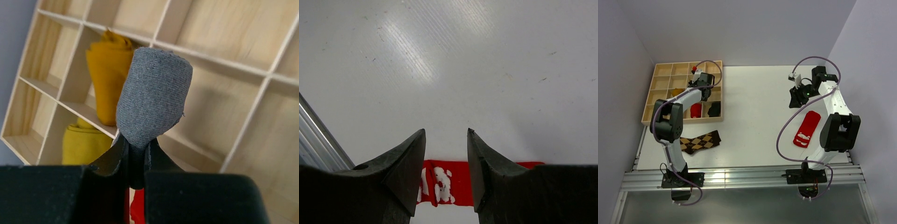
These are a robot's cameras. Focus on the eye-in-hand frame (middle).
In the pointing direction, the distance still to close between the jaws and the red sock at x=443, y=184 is 24 mm.
